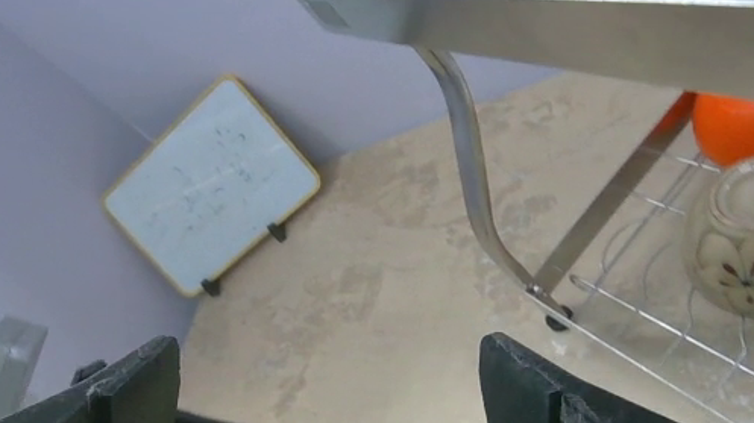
What left-right shift would put the TCP in line with the tan flower-painted bowl @ (745,232) in cm? Positive means right.
Answer: 24.4
Robot, how far forward along the gripper's pointing direction is the tan flower-painted bowl @ (745,232) from your fingertips in cm?
Answer: 15.9
